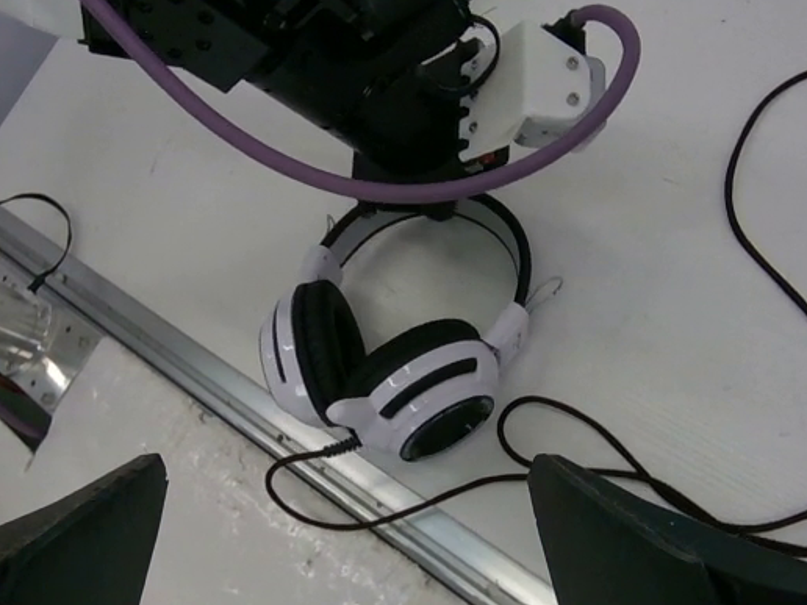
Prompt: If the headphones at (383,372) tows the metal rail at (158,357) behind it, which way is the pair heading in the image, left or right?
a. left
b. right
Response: b

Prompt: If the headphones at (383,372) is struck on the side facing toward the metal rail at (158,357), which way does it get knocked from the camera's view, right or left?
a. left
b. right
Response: b

